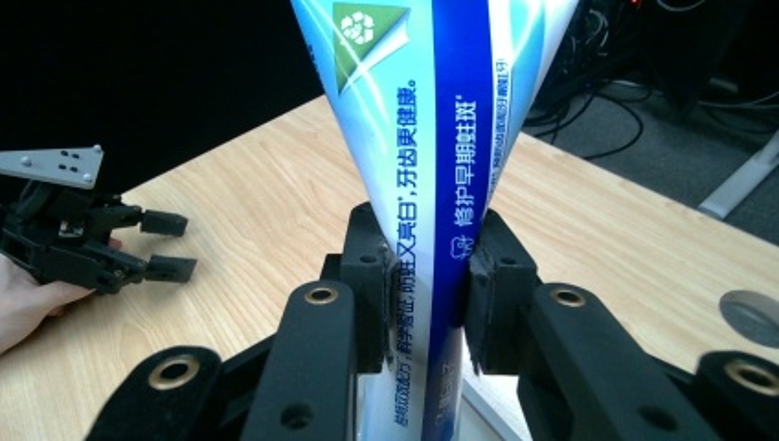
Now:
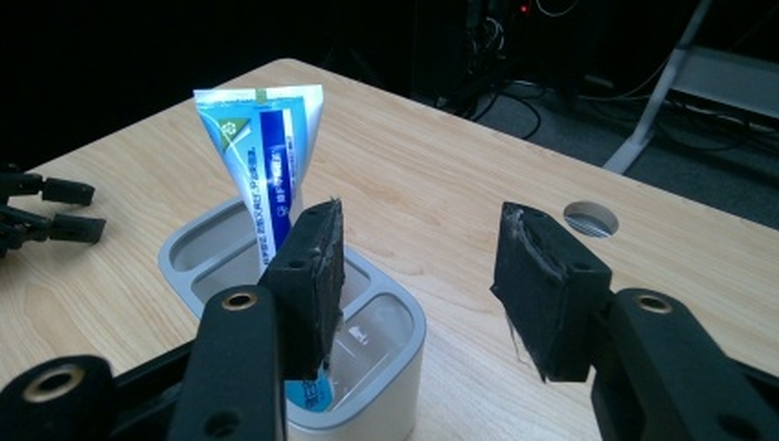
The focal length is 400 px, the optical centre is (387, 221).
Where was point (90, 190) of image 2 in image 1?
[184, 221]
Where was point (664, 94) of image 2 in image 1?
out of view
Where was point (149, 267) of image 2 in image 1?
[237, 318]
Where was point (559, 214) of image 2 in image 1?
[714, 305]
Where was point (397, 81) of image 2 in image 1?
hidden
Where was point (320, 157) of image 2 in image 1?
hidden
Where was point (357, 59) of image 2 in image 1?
hidden
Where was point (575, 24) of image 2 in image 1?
[703, 21]
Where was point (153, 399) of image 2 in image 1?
on the gripper
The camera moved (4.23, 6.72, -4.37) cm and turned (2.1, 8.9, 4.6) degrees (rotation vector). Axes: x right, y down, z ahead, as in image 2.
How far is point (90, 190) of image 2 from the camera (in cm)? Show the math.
Same point in image 1: (184, 221)
Lens distortion: small
Corrected for the turn = (184, 221) rotated by (-2.1, -8.9, -4.6) degrees = (99, 257)
Shift in y = 257 - 190 = 67 px
Pixels from centre = 257 - 221 = 36 px
Depth = (focal length * move down - pixels from centre * move ahead) / shift = (400 * 6.72 - 36 * (-4.37)) / 67 = (2688 - (-157.32)) / 67 = 2845.32 / 67 = 42.5 cm
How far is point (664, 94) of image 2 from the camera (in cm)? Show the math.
Same point in image 1: out of view, so can't triangulate
Depth: about 137.0 cm
